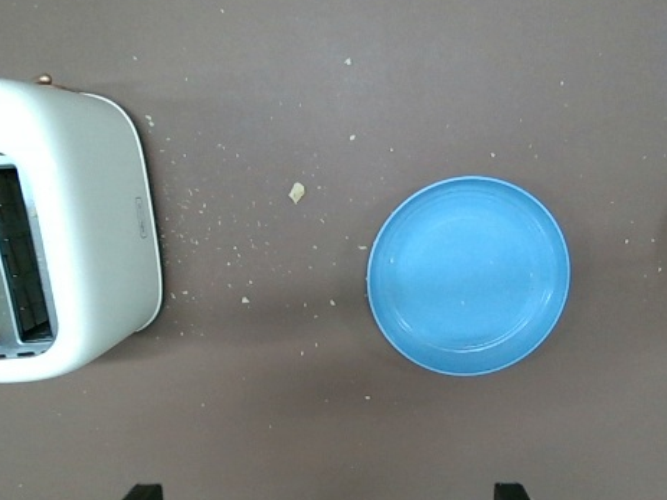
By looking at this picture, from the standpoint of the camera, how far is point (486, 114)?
1.762 feet

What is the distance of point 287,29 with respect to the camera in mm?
536

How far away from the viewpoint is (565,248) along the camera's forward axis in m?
0.526

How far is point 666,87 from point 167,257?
515mm

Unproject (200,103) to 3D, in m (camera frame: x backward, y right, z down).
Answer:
(-0.550, -0.126, -0.139)

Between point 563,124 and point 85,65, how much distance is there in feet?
1.508

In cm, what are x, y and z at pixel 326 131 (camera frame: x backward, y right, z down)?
(-54.7, -0.6, -11.3)

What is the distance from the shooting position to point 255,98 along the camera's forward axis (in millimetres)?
546

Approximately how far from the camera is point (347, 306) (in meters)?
0.571

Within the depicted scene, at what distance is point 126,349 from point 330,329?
0.215 m

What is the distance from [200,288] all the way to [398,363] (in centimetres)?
21.8

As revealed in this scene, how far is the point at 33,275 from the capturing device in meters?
0.435

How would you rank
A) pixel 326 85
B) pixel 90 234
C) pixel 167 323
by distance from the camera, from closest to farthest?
pixel 90 234
pixel 326 85
pixel 167 323

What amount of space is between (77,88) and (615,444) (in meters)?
0.662

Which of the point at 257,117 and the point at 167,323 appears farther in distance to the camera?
the point at 167,323

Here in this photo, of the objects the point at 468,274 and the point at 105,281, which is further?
the point at 468,274

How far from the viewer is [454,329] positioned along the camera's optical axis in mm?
563

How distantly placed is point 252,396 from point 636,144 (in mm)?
465

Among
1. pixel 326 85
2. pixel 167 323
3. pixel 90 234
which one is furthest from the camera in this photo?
pixel 167 323

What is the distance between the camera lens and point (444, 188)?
53.5cm

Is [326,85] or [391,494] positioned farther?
[391,494]

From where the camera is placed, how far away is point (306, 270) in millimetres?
568

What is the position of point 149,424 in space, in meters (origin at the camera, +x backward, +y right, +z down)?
(-0.602, -0.198, 0.188)
